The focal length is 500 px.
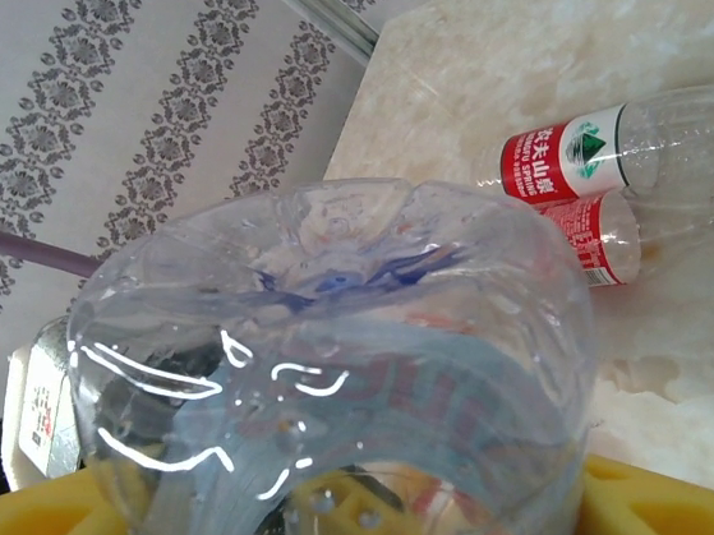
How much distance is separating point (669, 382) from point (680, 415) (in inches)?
0.81

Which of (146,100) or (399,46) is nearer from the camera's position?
(146,100)

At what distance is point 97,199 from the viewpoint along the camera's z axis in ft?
2.12

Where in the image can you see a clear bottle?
[335, 381]

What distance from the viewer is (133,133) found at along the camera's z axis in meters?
0.66

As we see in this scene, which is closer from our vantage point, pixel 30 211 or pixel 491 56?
pixel 491 56

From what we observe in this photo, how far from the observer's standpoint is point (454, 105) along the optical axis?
0.57m

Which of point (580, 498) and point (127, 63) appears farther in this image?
point (127, 63)

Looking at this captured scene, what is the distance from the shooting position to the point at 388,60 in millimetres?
731

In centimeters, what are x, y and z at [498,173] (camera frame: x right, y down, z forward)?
(11.1, -7.4, 39.5)

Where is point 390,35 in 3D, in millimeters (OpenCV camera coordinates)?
(50, -346, 757)

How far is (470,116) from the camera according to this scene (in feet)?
1.78

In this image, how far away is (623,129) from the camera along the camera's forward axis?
12.64 inches

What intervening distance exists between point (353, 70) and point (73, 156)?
0.45 metres

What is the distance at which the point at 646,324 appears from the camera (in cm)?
32.3

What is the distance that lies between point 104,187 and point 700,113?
2.100ft

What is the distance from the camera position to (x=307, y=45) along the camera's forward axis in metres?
0.79

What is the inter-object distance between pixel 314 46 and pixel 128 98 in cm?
29.9
